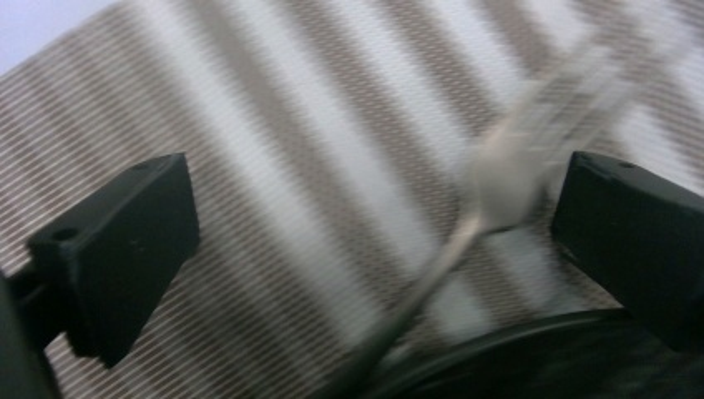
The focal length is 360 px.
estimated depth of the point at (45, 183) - 9.4cm
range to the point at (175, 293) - 9.3cm
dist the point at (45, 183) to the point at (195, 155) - 4.0cm
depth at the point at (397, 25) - 9.9cm
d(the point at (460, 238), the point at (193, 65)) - 8.5cm
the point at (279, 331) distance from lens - 9.3cm
